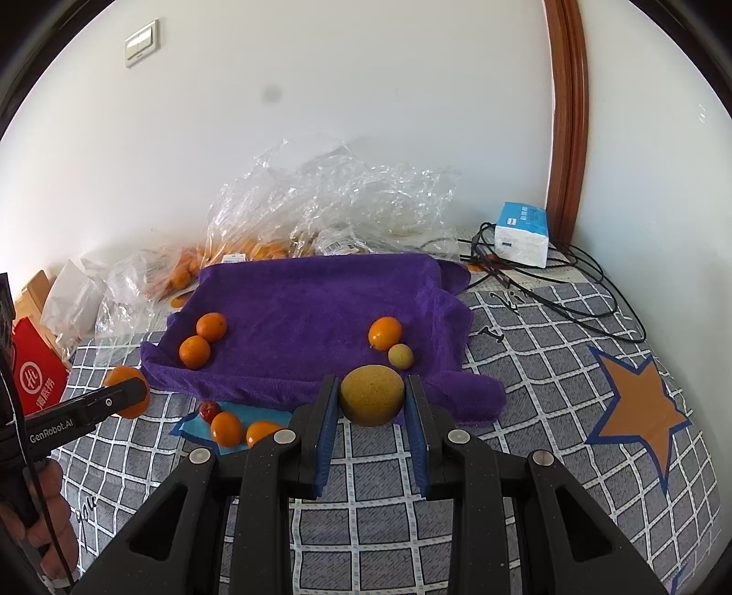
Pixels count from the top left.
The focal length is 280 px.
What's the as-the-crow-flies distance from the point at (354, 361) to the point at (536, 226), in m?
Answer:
0.341 m
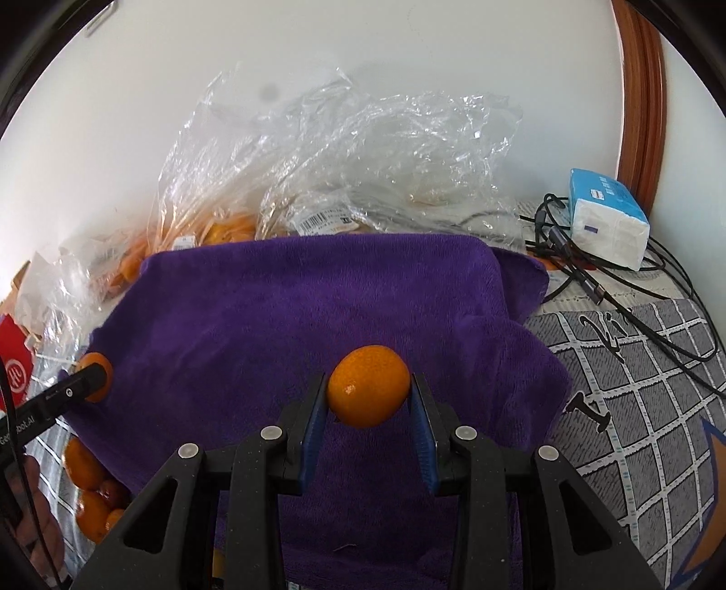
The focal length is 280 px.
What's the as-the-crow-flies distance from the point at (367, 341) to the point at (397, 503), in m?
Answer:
0.098 m
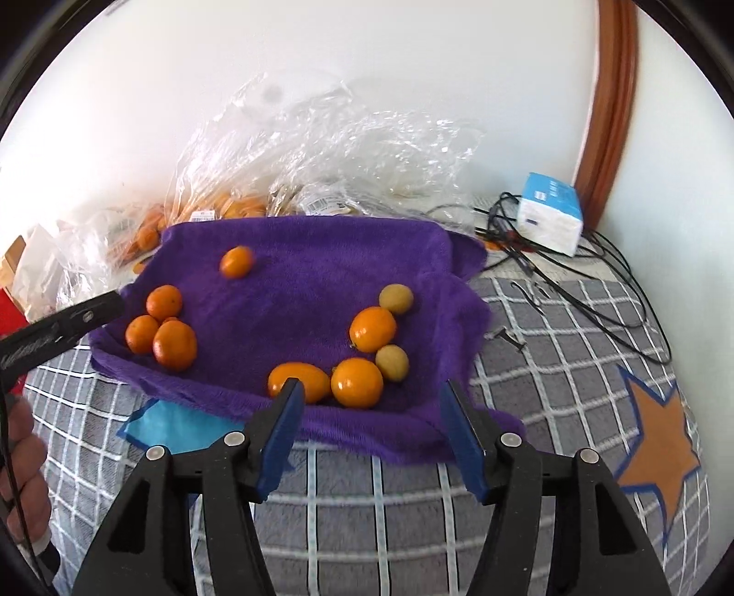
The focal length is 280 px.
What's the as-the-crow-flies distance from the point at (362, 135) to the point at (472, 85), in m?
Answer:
0.195 m
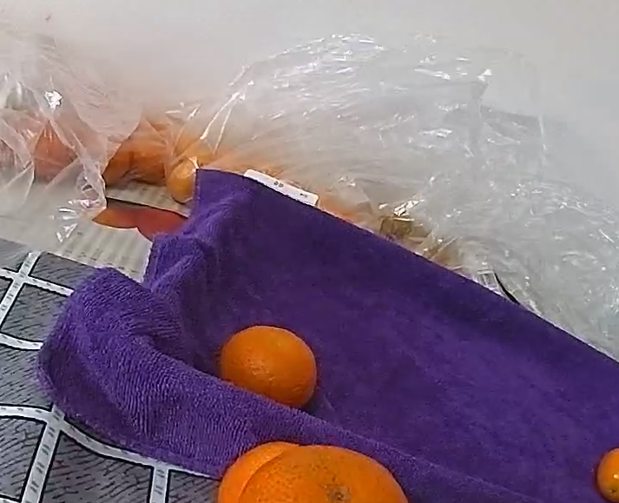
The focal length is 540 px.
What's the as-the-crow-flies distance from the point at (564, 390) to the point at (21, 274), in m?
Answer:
0.361 m
